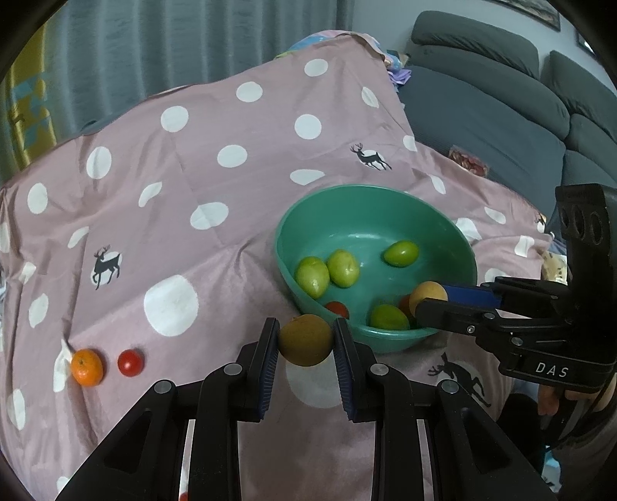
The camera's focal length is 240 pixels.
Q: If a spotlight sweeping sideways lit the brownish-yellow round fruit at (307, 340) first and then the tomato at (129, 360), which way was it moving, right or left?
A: left
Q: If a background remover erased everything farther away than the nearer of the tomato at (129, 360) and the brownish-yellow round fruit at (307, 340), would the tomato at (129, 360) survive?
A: no
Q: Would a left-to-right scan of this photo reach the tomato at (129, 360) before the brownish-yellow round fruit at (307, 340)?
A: yes
